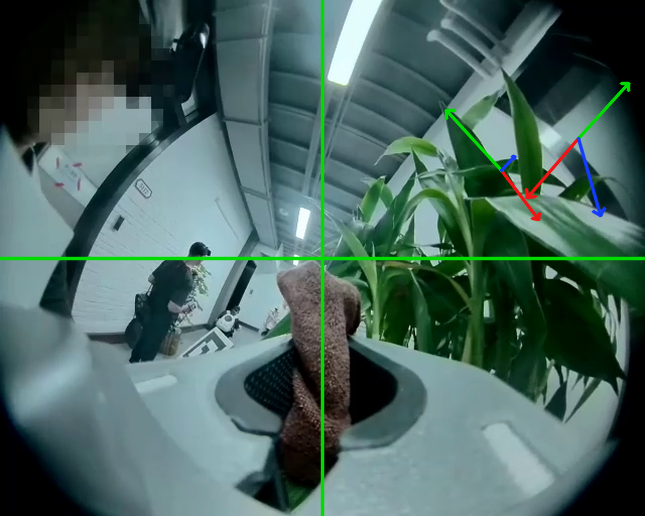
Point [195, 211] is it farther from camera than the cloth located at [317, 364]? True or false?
True.
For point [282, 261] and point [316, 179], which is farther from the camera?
Point [282, 261].
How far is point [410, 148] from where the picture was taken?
0.28 m.
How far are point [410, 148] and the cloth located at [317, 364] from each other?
0.43 m.
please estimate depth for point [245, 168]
2.01 m.
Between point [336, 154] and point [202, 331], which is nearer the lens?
Point [336, 154].
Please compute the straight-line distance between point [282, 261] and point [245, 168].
3.32 m.
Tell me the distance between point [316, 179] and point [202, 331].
4.17 m.
